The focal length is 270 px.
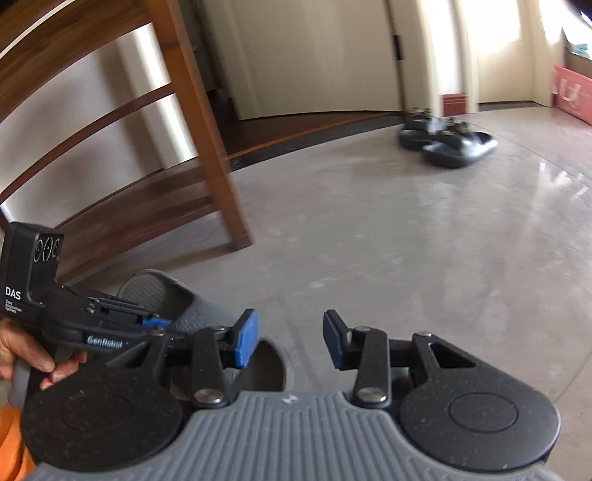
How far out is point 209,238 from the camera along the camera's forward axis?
51.6 centimetres

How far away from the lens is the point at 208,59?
8.613ft

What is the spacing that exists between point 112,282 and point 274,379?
0.419 meters

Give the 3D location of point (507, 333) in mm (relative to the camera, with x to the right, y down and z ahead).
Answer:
(254, 98, 241)

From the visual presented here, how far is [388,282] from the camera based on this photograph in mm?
347

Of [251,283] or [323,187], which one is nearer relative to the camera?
[251,283]

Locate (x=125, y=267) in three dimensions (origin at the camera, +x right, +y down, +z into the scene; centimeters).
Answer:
(-35.6, 3.7, 51.0)

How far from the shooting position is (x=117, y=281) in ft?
1.581

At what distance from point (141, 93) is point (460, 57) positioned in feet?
3.604

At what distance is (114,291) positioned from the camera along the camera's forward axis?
18.10 inches

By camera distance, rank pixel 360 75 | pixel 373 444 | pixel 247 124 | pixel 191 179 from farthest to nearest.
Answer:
1. pixel 247 124
2. pixel 360 75
3. pixel 191 179
4. pixel 373 444

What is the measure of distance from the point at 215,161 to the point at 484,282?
408 millimetres

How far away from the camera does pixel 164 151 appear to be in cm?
63.2

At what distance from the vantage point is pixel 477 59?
0.783 m

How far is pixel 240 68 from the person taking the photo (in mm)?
1051

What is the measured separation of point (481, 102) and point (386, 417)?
1416mm

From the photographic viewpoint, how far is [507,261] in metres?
0.314

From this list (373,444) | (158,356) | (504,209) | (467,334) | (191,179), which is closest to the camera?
(373,444)

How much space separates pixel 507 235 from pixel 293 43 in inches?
40.41

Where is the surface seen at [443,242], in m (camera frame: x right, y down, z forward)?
(0.229, -0.012, 0.375)

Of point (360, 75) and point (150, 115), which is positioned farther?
point (360, 75)

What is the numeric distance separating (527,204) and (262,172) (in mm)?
632

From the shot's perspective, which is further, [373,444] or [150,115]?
[150,115]
